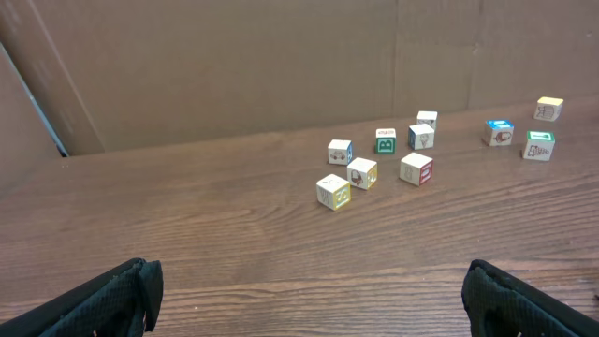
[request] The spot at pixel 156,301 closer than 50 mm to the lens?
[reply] no
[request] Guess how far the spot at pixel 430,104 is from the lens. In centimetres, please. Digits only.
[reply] 59.5
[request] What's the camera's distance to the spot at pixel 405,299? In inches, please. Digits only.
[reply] 10.5
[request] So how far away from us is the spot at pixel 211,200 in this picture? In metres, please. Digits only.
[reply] 0.437
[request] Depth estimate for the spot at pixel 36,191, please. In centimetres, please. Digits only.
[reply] 53.2
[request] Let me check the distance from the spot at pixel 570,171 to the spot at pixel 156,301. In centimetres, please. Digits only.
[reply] 49.5
